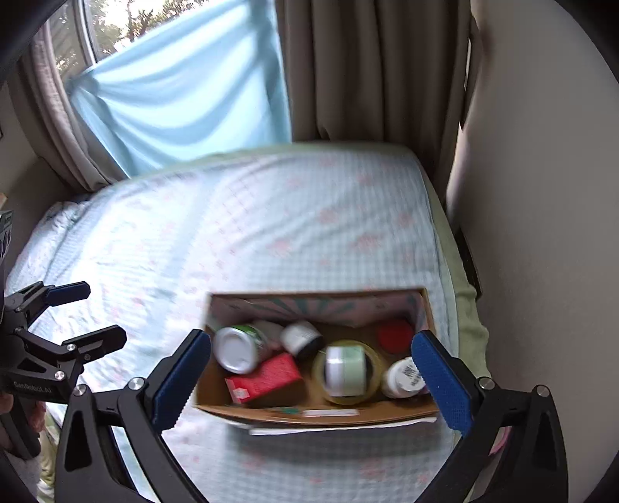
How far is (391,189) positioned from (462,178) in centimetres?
32.8

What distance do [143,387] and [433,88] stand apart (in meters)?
0.810

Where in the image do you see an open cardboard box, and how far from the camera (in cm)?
(318, 416), 24.5 cm

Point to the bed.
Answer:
(232, 217)

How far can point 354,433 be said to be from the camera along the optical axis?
28.1 centimetres

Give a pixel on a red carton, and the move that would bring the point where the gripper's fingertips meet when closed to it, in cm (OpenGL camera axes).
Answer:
(267, 378), offset (-6.2, -12.6, -18.1)

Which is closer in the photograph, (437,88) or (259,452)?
(259,452)

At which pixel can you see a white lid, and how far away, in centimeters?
(236,348), 31.6 centimeters

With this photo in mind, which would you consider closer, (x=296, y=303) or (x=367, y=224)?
(x=296, y=303)

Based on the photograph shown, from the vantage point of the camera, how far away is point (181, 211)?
1.973 ft

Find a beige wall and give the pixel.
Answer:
[541, 193]

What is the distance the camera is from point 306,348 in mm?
323

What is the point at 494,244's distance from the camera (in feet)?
1.564

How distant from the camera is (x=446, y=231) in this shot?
0.474m

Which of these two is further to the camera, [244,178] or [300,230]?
[244,178]

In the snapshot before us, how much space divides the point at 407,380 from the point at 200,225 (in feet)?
1.841

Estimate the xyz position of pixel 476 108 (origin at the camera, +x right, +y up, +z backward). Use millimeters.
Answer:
(468, 439, -431)

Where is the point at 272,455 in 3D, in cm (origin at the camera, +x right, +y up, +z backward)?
(-5.7, -29.1, -27.2)

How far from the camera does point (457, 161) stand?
2.066 feet

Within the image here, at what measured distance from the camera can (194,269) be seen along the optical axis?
488 mm

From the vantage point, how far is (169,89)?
68.3 cm

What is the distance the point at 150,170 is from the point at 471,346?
1552 mm

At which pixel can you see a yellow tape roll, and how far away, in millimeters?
(377,371), 294 millimeters
